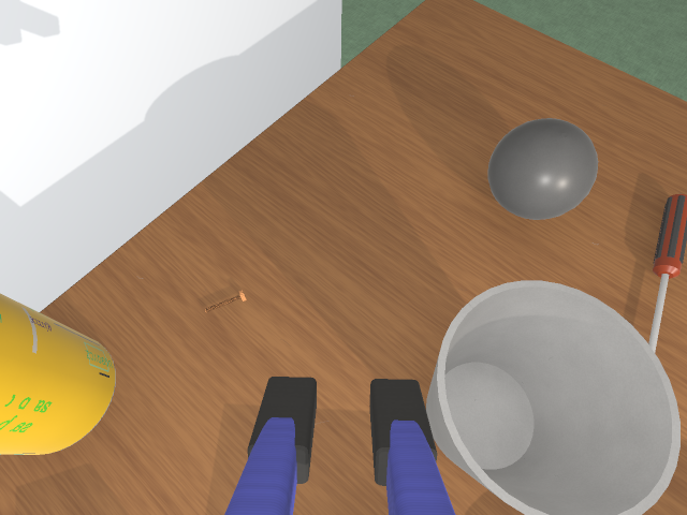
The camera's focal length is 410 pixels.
From the camera's point of view, is the cup near 554,402 more than 30cm away? (Y/N) N
What's the camera's distance to the bolt near 227,302 (centimeters)? No need to be exact. 26cm
Kindly provide the distance between the ball near 542,168 and the screwdriver near 669,253. (Unit: centimeters) No need to be exact. 11cm
Checking: how far is the ball near 542,168 from my camera right now (centimeters)? No need to be exact. 25cm
which one is more distant the surface at 166,440 or the screwdriver near 669,253 the screwdriver near 669,253
I'd like to know the distance between the cup near 554,402 and the bolt near 227,302. (Unit: centimeters) No need to be exact. 20cm
Along the viewing direction, how far away is the surface at 587,191 (centimeters)? No need to be exact. 26cm
